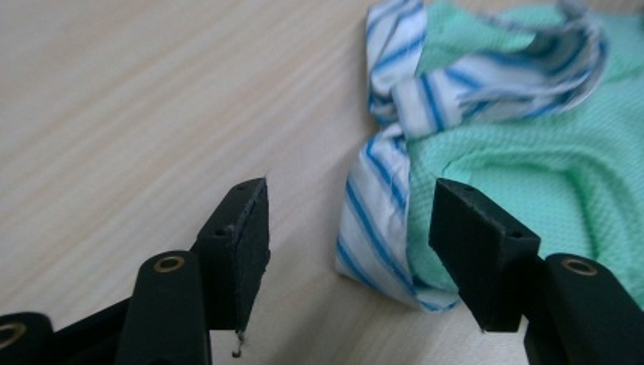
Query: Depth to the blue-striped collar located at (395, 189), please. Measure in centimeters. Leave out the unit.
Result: 11.2
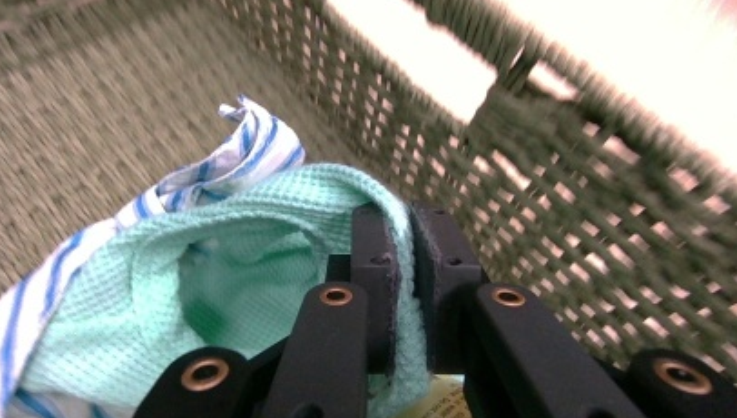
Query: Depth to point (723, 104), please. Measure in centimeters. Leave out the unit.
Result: 29.5
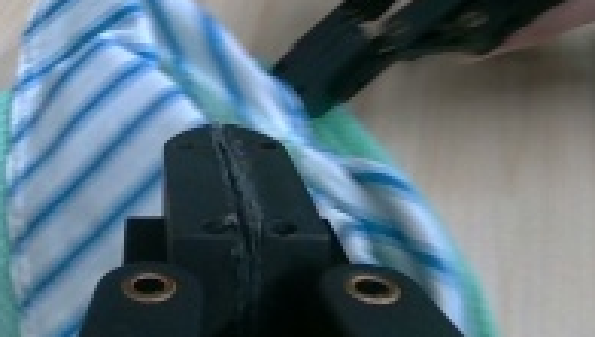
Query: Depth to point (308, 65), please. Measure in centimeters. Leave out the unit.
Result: 22.6
